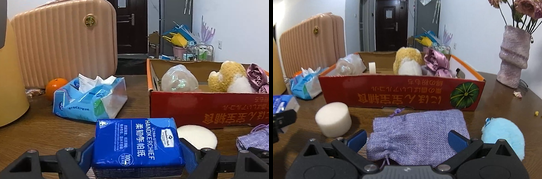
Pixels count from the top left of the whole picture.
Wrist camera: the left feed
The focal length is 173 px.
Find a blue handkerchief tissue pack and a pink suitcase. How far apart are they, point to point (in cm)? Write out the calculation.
Blue handkerchief tissue pack: pixel (137, 147), depth ~ 13.0 cm
Pink suitcase: pixel (66, 39), depth ~ 37.7 cm
Difference in the image plane ~ 25.4 cm
Depth difference = 37.7 - 13.0 = 24.7 cm
Straight-line distance = sqrt(difference in the image plane**2 + depth difference**2) = sqrt(25.4**2 + 24.7**2) = 35.4 cm
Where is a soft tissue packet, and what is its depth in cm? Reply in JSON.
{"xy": [91, 99], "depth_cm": 30.1}
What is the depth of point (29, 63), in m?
0.40
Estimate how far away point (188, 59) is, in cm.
221.7
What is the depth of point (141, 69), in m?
1.21
